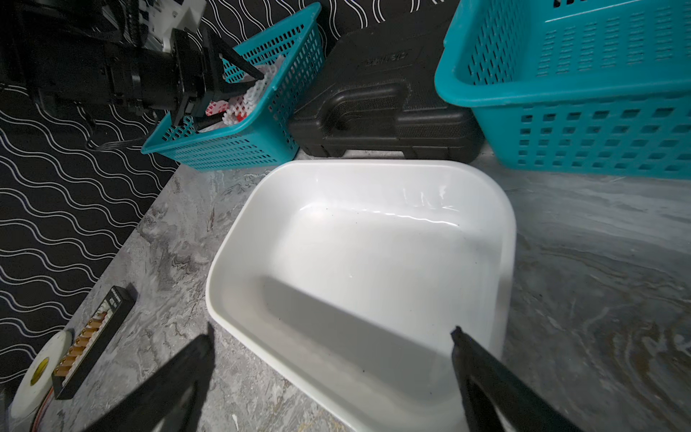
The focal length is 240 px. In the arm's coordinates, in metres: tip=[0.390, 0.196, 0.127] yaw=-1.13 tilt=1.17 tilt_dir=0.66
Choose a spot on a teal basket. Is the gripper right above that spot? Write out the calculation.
Teal basket: pixel (591, 123)
Spot straight below the gripper: (407, 378)
Gap right in the image: about 0.141 m
Gap up in the image: about 0.104 m
Image right, in the arm's axes = (cos(yaw), sin(yaw)) = (cos(-1.13), sin(-1.13)) = (0.427, -0.904)
Image up, in the arm's axes = (-sin(yaw), cos(yaw)) = (0.904, 0.427)
Move = gap right * image right + gap up * image up = 0.141 * (0.427, -0.904) + 0.104 * (0.904, 0.427) = (0.154, -0.083) m
New position = tip + move = (0.390, 0.196) + (0.154, -0.083) = (0.544, 0.113) m
Distance to move = sqrt(0.154^2 + (-0.083)^2) = 0.175 m
Lined up (within 0.02 m)? 0.175 >= 0.02, so no
